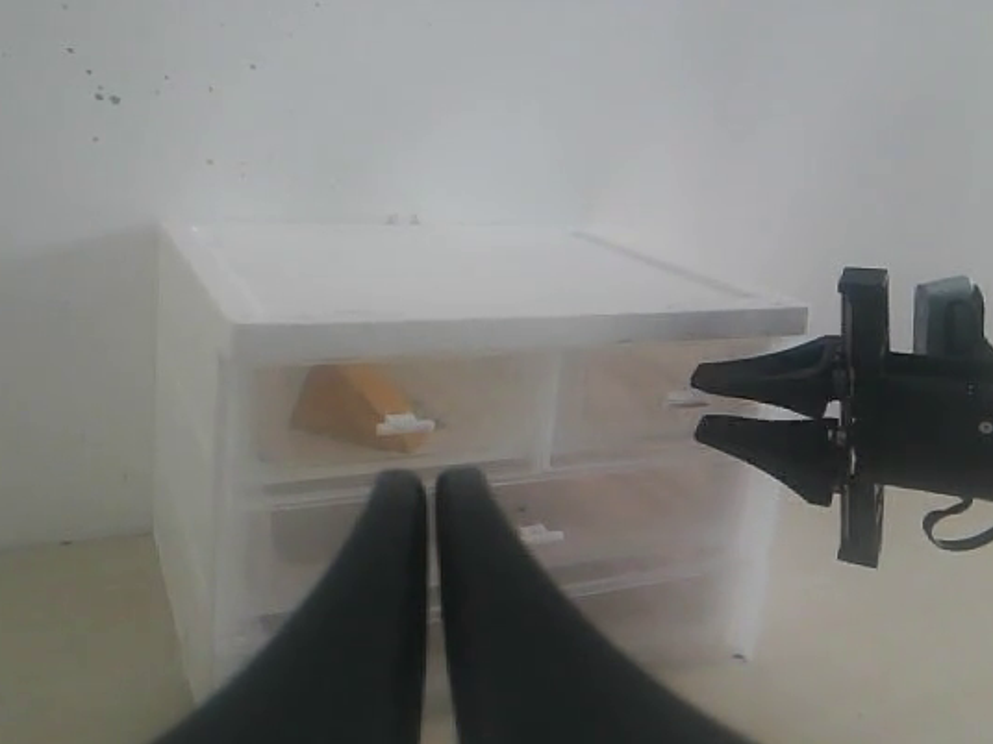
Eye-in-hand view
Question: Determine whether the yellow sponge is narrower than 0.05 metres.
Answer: Yes.

